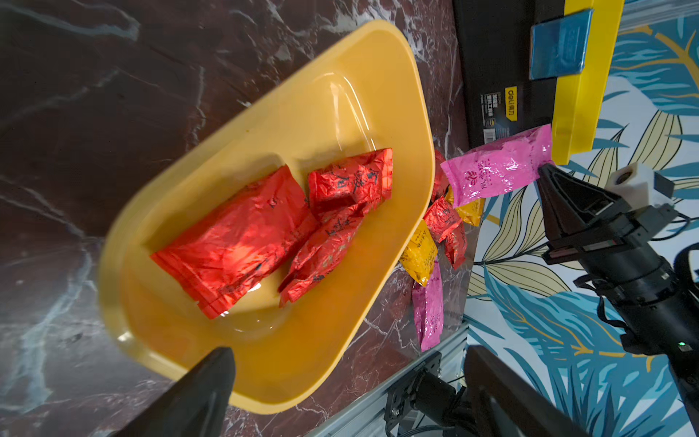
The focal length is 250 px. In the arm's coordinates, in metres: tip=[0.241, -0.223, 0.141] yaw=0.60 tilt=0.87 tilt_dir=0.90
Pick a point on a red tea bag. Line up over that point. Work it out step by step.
Red tea bag: pixel (248, 235)
Where the gripper would land: (235, 276)
Gap right in the image ≈ 0.011 m
Gap up in the image ≈ 0.024 m
Image right, in the arm's axes = (cos(yaw), sin(yaw)) = (cos(0.60), sin(0.60)) = (0.825, 0.565)
Image up, in the arm's axes = (-sin(yaw), cos(yaw)) = (-0.565, 0.825)
Move = gap right * image right + gap up * image up = 0.011 * (0.825, 0.565) + 0.024 * (-0.565, 0.825) = (-0.004, 0.026) m
New position = tip + move = (0.241, -0.223) + (-0.004, 0.026) = (0.237, -0.197) m
Distance to move = sqrt((-0.004)^2 + 0.026^2) = 0.026 m
Already lined up (within 0.02 m)? 0.026 >= 0.02, so no
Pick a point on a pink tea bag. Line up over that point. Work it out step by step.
Pink tea bag: pixel (498, 167)
Where the gripper would land: (235, 276)
Gap right in the image ≈ 0.261 m
Gap up in the image ≈ 0.055 m
Image right, in the arm's axes = (cos(yaw), sin(yaw)) = (cos(0.60), sin(0.60)) = (0.825, 0.565)
Image up, in the arm's axes = (-sin(yaw), cos(yaw)) = (-0.565, 0.825)
Move = gap right * image right + gap up * image up = 0.261 * (0.825, 0.565) + 0.055 * (-0.565, 0.825) = (0.184, 0.193) m
New position = tip + move = (0.241, -0.223) + (0.184, 0.193) = (0.425, -0.030) m
Distance to move = sqrt(0.184^2 + 0.193^2) = 0.267 m
Already lined up (within 0.02 m)? 0.267 >= 0.02, so no
